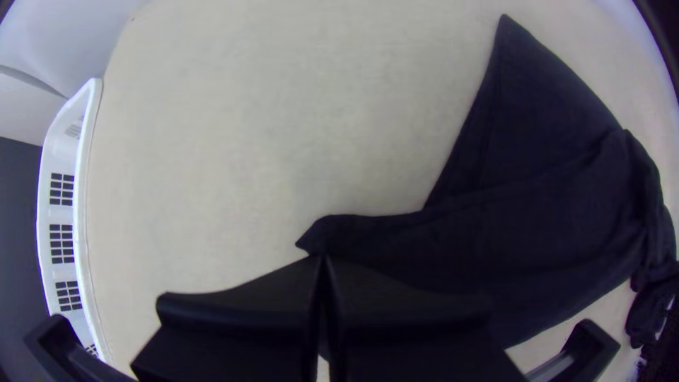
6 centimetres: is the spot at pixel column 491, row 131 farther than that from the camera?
Yes
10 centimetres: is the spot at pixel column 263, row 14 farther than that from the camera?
Yes
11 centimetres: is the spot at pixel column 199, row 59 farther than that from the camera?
Yes
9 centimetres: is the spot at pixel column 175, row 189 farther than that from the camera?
Yes
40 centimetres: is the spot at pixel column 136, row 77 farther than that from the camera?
No
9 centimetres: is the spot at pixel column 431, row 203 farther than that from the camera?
Yes
